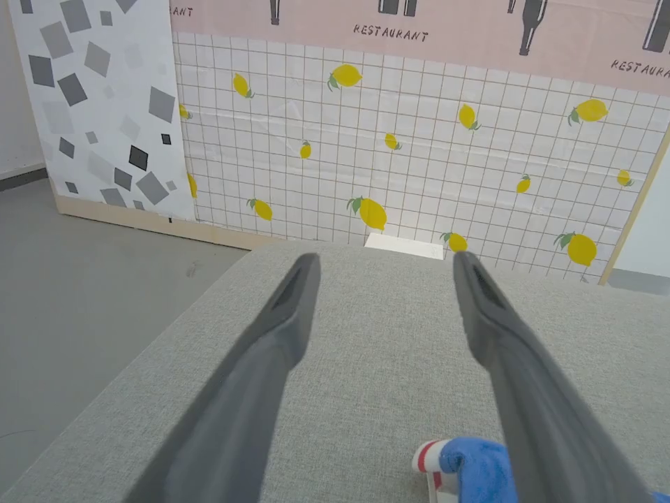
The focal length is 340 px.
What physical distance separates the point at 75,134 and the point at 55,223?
36.5cm

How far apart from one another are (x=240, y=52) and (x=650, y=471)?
3.348ft

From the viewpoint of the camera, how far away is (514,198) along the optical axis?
0.84 metres

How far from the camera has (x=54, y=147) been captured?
1.15 meters

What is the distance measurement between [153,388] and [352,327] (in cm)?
16.9

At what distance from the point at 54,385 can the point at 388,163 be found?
2.838 feet

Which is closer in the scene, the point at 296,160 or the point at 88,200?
the point at 296,160

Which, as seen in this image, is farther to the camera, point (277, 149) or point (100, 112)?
point (100, 112)

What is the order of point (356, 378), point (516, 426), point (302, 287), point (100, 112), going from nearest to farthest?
point (516, 426) < point (302, 287) < point (356, 378) < point (100, 112)

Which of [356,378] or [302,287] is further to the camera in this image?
[356,378]

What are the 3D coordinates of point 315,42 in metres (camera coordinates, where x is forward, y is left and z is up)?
(0.796, 0.045, 0.497)

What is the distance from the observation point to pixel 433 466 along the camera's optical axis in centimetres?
18.7

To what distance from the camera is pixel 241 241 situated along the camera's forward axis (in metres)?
1.13

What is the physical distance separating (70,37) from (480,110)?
3.649 ft

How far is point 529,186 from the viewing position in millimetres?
816

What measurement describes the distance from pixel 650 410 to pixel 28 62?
5.073 ft

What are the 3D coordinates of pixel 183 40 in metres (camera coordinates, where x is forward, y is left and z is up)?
(0.875, 0.382, 0.535)

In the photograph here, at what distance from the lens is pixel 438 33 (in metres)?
0.72

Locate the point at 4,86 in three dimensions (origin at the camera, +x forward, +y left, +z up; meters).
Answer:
(1.166, 1.096, 0.548)

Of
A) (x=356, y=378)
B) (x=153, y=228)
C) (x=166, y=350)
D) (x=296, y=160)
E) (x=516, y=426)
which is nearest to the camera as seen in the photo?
(x=516, y=426)

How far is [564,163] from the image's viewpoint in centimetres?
76.9

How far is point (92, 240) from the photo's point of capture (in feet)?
3.87

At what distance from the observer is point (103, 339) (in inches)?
32.12
